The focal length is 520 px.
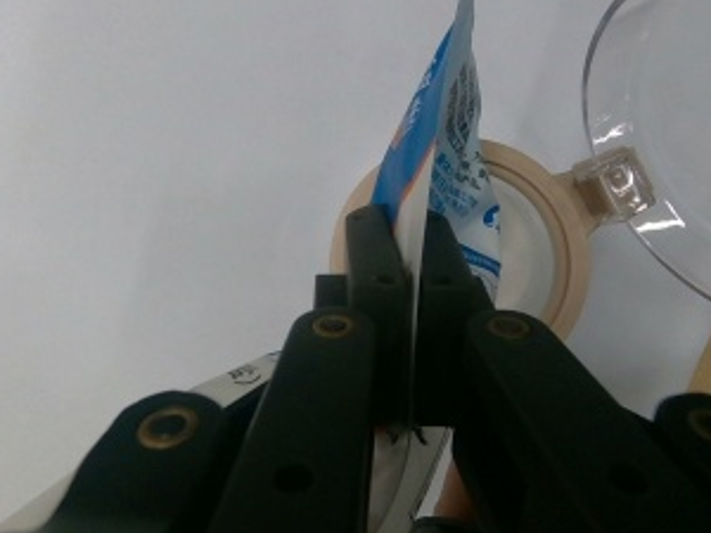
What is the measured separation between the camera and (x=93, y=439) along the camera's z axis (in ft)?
0.89

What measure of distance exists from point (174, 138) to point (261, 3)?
79 millimetres

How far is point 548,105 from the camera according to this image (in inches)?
9.76

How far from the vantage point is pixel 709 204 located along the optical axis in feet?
0.80

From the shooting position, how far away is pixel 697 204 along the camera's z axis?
0.24 meters

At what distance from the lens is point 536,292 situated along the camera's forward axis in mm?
159

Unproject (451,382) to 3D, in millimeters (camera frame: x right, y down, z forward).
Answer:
(16, 20, 88)

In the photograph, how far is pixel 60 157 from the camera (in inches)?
10.36

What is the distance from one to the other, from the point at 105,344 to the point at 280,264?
0.10 metres

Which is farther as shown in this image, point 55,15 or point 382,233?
point 55,15

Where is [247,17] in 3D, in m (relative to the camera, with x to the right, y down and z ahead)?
(-0.053, -0.123, 0.252)

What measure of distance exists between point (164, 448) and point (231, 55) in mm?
235

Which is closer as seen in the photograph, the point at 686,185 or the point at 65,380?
the point at 686,185

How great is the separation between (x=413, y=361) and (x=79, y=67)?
25.7 cm

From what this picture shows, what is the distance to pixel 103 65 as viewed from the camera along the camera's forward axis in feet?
0.85

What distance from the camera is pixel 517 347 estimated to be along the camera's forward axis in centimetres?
7.4
